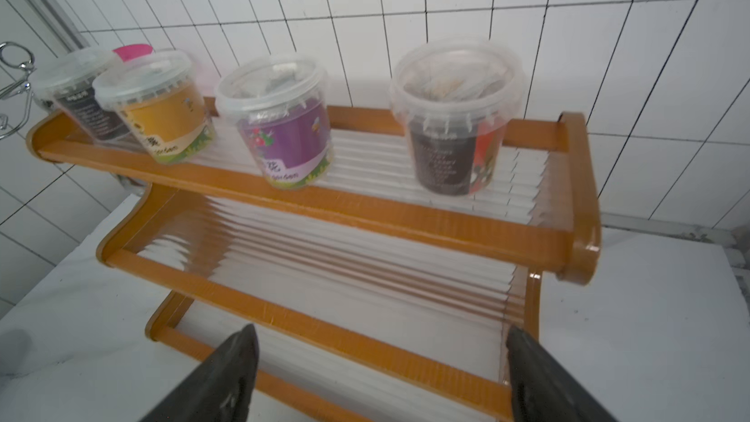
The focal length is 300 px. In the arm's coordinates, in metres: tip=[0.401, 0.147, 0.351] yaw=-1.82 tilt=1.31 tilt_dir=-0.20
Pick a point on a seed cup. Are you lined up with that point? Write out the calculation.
Seed cup: pixel (456, 122)
Going straight down, the gripper lands: below the image
Gap right in the image ≈ 0.037 m
Gap up in the image ≈ 0.084 m
Image right, in the arm's axes = (cos(yaw), sin(yaw)) = (cos(-1.82), sin(-1.82)) = (-0.247, -0.969)
Image up, in the arm's axes = (-sin(yaw), cos(yaw)) = (0.969, -0.247)
Move = gap right * image right + gap up * image up = 0.037 * (-0.247, -0.969) + 0.084 * (0.969, -0.247) = (0.072, -0.057) m
Goal = tip + move = (0.401, 0.147) + (0.072, -0.057) = (0.473, 0.090) m
Distance to move = sqrt(0.072^2 + (-0.057)^2) = 0.092 m
Lined up (within 0.02 m)? 0.092 >= 0.02, so no
